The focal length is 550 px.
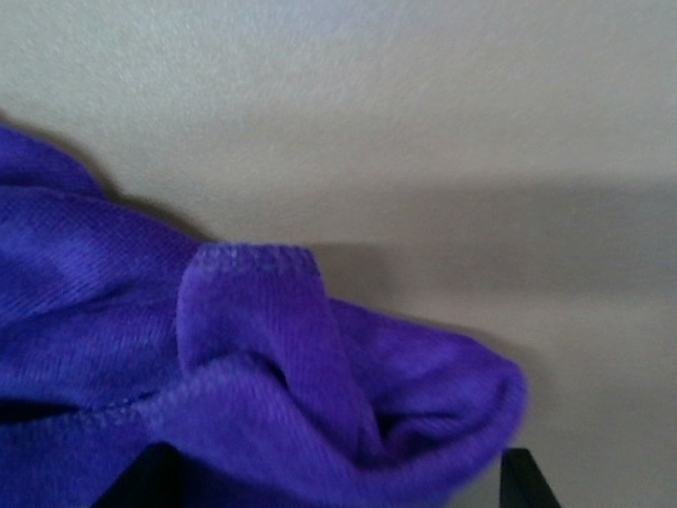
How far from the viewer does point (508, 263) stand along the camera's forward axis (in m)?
0.141

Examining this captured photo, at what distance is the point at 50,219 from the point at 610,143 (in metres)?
0.136

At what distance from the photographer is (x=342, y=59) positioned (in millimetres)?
136

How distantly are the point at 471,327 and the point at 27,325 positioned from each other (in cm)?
11.2

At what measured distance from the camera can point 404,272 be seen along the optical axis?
0.145 m

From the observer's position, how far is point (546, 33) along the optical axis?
0.421 feet

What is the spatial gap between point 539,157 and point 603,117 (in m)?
0.018

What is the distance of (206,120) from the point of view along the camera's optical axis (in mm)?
143

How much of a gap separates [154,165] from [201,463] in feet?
0.249

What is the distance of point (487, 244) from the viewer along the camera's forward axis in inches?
5.55

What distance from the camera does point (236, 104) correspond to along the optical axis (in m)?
0.141

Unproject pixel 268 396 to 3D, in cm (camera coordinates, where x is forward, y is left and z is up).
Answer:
(12.0, 1.5, -3.1)

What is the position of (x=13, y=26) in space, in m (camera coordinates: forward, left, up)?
(0.144, 0.081, 0.057)

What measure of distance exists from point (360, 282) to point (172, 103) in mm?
67

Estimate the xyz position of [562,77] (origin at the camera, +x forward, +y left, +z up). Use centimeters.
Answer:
(13.0, -5.5, 4.3)

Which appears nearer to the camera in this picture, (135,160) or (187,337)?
(187,337)

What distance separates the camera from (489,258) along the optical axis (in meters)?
0.142

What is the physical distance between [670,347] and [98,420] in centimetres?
15.0

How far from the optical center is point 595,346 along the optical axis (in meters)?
0.143

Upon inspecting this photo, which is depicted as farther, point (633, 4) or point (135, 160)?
point (135, 160)
